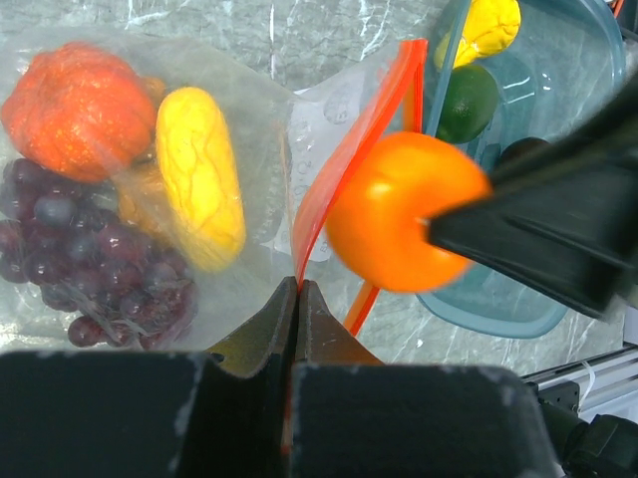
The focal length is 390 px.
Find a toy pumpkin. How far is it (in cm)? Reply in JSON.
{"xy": [78, 115], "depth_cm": 21.5}
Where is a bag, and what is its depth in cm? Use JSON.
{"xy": [173, 188], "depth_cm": 24.6}
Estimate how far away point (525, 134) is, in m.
0.48
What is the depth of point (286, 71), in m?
0.34
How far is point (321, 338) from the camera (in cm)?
8.9
